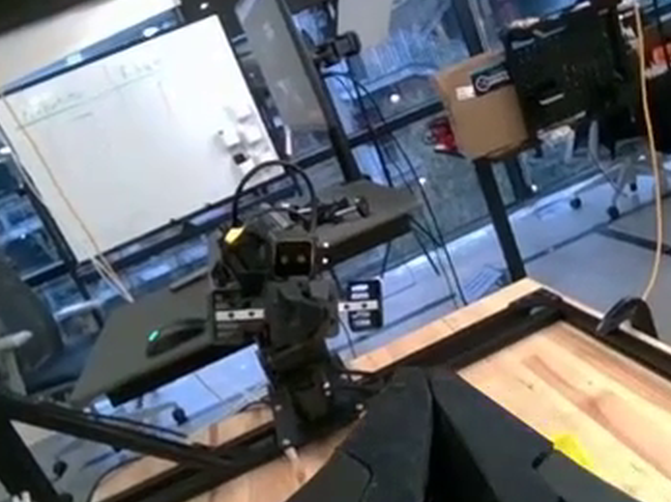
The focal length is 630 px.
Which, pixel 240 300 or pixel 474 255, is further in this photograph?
pixel 474 255

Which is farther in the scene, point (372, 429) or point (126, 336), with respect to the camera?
point (126, 336)

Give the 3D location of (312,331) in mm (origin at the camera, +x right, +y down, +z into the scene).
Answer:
(-23, 83, 646)

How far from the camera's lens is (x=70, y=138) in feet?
10.53

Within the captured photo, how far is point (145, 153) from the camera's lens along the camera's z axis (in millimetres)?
3254

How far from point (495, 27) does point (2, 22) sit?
2.69 meters

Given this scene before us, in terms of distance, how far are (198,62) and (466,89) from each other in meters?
1.46

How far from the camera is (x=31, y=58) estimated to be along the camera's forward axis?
3300mm

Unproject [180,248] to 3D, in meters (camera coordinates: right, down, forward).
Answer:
(-0.818, -0.012, 3.385)

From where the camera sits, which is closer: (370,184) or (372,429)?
(372,429)

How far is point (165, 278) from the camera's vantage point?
3.40m

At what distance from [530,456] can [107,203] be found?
3.43 meters

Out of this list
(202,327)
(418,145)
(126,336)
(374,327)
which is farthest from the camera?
(418,145)

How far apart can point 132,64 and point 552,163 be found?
7.921 ft

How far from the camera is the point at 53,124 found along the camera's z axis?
3.20m

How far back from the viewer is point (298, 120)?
1399 mm

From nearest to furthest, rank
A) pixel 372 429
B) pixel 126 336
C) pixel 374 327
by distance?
1. pixel 372 429
2. pixel 374 327
3. pixel 126 336

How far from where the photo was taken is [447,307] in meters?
3.05

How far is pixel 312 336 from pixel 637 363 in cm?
38.0

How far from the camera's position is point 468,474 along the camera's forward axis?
0.235 ft

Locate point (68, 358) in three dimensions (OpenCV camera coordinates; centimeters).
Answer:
(-124.6, 50.6, 296.7)

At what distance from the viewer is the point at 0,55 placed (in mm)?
3284

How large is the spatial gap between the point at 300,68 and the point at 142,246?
238.5 centimetres
